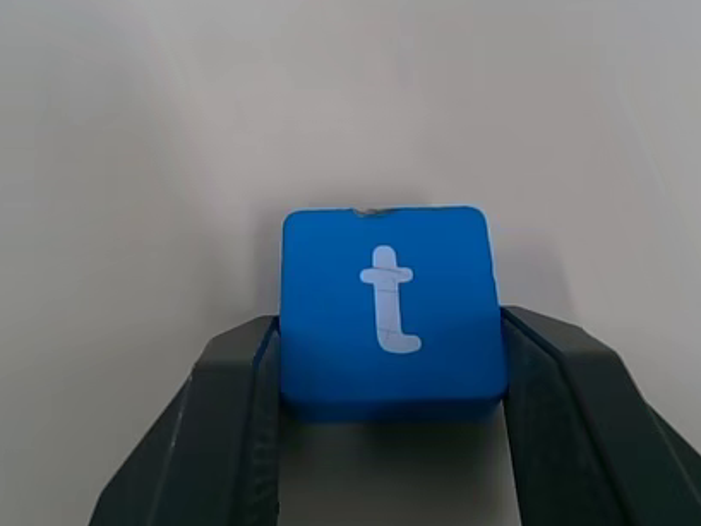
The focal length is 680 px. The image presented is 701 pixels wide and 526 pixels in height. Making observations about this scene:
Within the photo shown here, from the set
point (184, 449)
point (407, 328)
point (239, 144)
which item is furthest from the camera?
point (239, 144)

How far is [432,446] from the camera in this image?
0.105 metres

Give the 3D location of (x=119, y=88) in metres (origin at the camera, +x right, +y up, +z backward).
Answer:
(-0.046, 0.035, -0.136)

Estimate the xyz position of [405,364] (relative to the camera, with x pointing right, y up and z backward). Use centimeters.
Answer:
(0.7, -1.4, -9.2)

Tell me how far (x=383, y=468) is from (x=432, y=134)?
6.7 centimetres

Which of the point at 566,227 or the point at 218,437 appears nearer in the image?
the point at 218,437

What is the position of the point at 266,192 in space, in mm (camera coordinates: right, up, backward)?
(-16, 13, -126)

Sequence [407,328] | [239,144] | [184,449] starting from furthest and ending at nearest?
[239,144], [407,328], [184,449]

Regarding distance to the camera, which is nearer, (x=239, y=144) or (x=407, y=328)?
(x=407, y=328)

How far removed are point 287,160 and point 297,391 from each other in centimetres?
5.5

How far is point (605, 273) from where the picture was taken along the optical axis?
0.121 m

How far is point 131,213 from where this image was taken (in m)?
0.122

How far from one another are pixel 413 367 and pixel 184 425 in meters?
0.035

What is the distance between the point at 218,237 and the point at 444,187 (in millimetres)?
43

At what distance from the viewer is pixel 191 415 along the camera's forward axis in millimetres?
69

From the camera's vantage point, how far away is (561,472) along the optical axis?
0.229 ft

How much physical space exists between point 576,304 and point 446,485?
0.040 m

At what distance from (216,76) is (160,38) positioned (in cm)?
1.6

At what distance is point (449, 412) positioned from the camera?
9.3cm

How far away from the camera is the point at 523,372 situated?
8.5 centimetres

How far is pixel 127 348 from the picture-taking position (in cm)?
10.9

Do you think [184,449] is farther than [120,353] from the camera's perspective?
No

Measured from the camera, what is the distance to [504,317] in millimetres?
96
